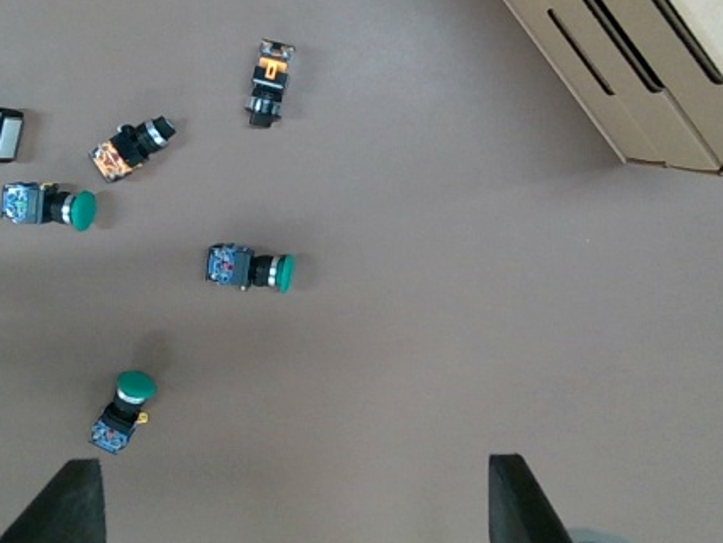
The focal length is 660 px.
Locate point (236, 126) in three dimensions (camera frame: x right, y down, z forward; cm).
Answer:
(-11.9, -13.8, 61.4)

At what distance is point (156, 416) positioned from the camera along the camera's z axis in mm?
675

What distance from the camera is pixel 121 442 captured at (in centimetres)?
64.8

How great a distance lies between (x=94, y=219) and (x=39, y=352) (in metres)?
0.15

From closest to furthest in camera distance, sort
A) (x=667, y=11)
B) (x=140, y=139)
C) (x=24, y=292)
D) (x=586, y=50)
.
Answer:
(x=667, y=11), (x=586, y=50), (x=140, y=139), (x=24, y=292)

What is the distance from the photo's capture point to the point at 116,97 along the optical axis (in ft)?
1.98

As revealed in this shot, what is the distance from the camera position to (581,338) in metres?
0.67

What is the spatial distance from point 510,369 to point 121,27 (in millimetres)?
502

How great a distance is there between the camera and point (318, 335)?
2.170 ft

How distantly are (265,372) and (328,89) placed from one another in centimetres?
28.7

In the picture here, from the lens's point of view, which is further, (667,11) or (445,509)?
(445,509)

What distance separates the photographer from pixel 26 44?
1.937 feet

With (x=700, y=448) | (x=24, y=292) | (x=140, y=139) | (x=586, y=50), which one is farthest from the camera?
(x=700, y=448)

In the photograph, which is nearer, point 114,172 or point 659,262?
point 114,172

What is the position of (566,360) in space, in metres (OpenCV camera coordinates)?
(0.206, 0.089, 0.675)

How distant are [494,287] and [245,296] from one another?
24.7cm

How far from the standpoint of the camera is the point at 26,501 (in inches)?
27.20

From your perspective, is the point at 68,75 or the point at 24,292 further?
the point at 24,292

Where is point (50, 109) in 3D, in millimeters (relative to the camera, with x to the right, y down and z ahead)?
(-296, -154, 604)

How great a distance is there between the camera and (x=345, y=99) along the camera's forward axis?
61.1cm

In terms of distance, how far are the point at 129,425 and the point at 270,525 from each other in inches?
7.24

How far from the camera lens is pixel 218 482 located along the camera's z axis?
2.272ft

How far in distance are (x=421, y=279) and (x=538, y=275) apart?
0.379 ft
